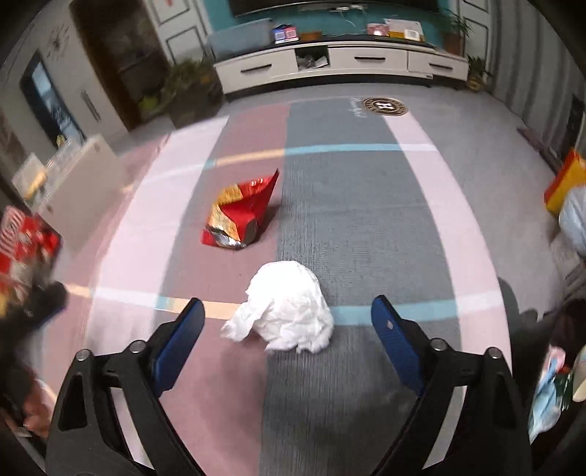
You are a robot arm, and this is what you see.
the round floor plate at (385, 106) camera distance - 32.0 centimetres
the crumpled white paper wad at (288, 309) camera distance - 14.5 centimetres
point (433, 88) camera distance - 124.4 centimetres
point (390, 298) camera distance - 16.0 centimetres
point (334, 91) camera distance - 132.9 centimetres
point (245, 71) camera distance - 130.7 centimetres
